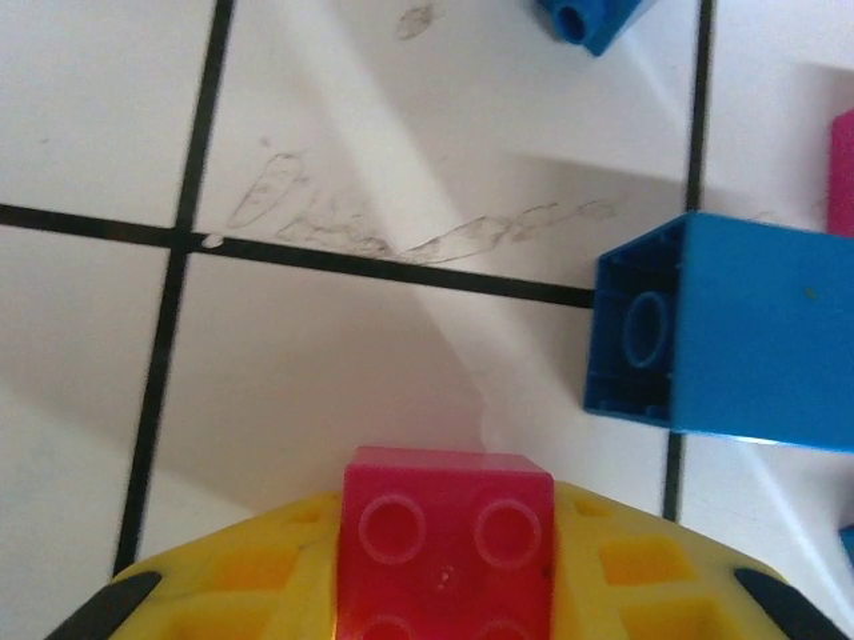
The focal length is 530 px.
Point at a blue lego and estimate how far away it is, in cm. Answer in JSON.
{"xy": [725, 314], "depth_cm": 7.4}
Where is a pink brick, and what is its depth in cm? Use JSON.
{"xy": [446, 543], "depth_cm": 7.5}
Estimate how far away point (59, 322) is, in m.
0.094
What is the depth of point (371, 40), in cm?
10.5
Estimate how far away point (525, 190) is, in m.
0.106
